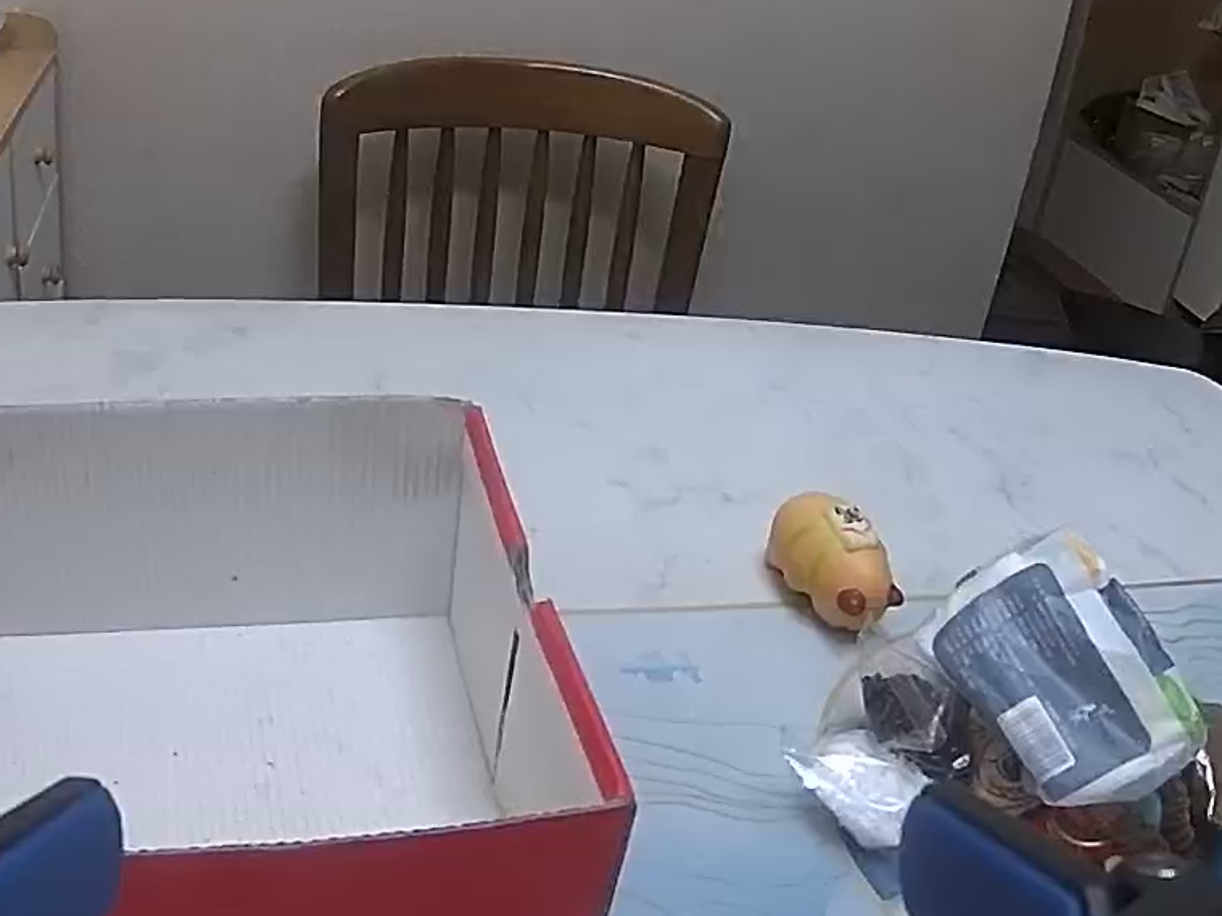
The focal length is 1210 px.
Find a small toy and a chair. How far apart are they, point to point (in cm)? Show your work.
Small toy: pixel (828, 552), depth ~ 53.4 cm
Chair: pixel (525, 177), depth ~ 132.6 cm
Gap in the image plane ~ 41.9 cm
Depth gap = 132.6 - 53.4 = 79.2 cm
Total distance = sqrt(gap in the image plane**2 + depth gap**2) = sqrt(41.9**2 + 79.2**2) = 89.6 cm
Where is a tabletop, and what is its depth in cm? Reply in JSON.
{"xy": [865, 414], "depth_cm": 72.8}
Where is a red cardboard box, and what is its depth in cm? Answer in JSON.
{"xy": [288, 910], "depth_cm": 29.8}
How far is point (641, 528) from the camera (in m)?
0.598
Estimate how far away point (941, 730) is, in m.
0.441
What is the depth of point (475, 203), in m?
1.327
